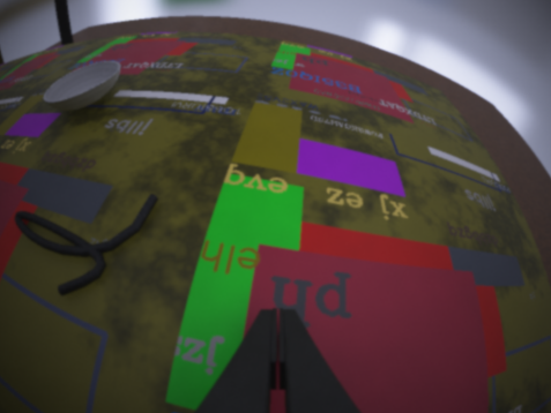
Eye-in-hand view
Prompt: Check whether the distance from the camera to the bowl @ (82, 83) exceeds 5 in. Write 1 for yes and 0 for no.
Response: 1

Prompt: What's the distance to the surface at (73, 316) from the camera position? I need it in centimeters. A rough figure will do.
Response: ~10 cm.

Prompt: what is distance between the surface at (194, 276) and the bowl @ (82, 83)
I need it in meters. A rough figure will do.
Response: ~0.32 m.

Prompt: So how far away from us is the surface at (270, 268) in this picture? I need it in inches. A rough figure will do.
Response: ~6 in.

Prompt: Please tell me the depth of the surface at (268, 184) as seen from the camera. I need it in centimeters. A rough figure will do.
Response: ~18 cm.

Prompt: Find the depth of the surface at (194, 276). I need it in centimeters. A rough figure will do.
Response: ~13 cm.

